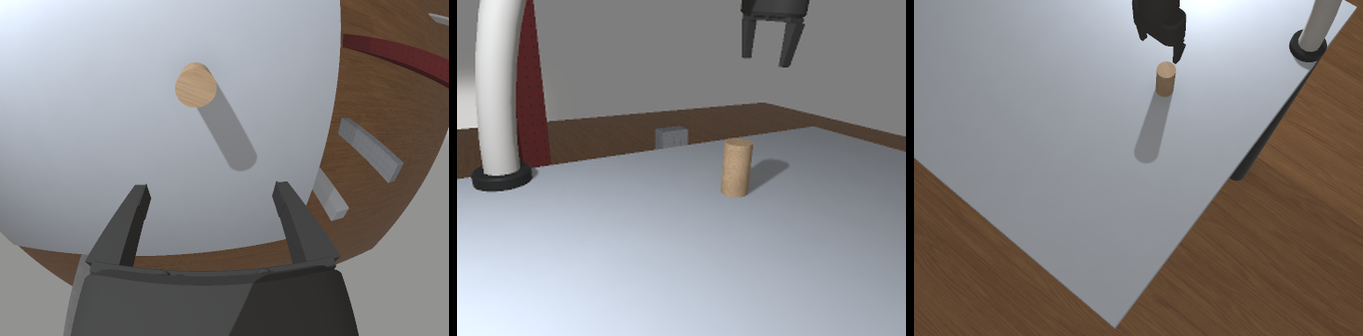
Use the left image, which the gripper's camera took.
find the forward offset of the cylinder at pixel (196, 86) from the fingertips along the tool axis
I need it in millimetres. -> 118 millimeters
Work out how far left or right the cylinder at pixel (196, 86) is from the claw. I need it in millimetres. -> 15 millimeters to the left
